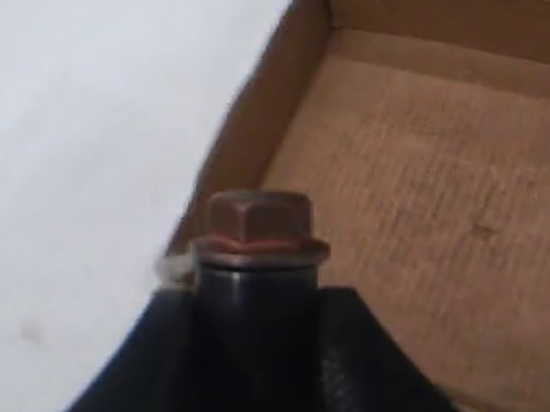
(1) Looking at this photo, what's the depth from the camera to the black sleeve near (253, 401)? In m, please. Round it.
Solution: 0.11 m
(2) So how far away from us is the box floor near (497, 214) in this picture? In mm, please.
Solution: 285 mm
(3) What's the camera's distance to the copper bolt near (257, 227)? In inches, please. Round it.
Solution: 4 in
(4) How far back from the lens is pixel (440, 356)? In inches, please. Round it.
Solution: 11 in
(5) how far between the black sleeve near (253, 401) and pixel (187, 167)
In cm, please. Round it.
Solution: 22 cm
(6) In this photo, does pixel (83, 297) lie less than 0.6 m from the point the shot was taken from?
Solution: yes
